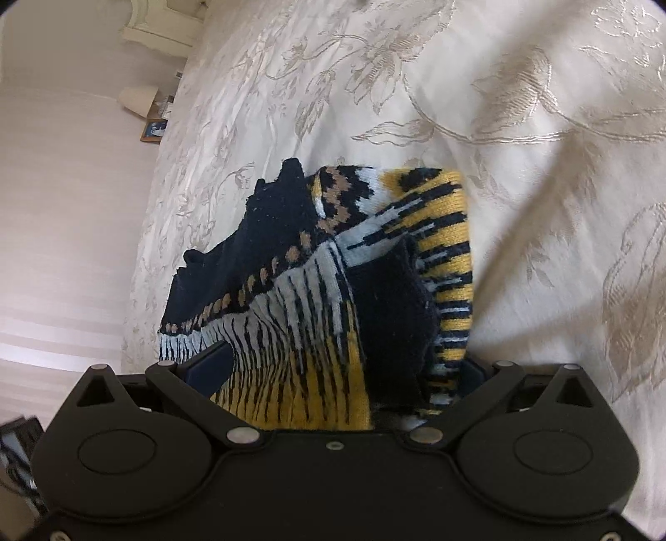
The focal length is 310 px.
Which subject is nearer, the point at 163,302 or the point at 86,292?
the point at 163,302

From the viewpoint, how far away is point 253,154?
283mm

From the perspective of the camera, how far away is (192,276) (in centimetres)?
32.3

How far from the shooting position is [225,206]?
1.049 feet

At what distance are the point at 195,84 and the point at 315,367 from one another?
0.99 metres

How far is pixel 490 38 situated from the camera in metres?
0.10

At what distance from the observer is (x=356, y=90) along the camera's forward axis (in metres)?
0.17

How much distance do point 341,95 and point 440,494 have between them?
21.1 cm

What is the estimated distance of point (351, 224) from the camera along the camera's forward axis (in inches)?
6.22

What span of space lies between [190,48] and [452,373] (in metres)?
1.77

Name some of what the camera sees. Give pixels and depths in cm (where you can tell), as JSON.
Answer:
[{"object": "lamp", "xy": [137, 99], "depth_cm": 127.7}, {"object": "sweater", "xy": [292, 300]}]

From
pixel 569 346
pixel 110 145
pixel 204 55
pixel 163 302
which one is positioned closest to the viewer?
pixel 569 346

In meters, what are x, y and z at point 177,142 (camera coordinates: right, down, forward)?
(-0.441, -0.373, 0.715)

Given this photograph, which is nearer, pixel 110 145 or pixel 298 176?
pixel 298 176

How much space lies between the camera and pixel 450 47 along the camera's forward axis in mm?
118

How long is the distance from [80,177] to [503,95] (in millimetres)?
1896

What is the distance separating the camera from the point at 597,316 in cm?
7.0

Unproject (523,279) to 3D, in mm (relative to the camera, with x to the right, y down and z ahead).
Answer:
(64, 1, 93)
